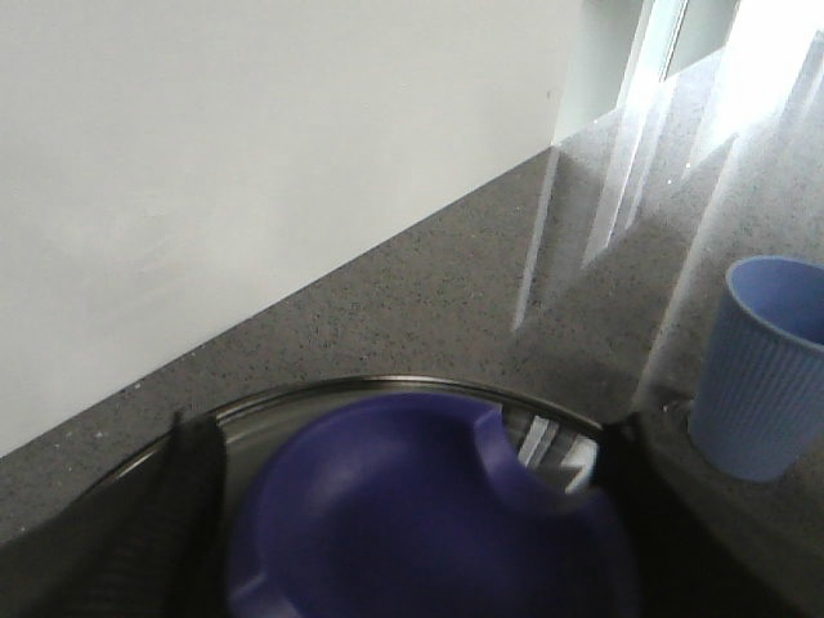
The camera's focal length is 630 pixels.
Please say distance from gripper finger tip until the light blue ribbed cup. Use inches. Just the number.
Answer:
11.5
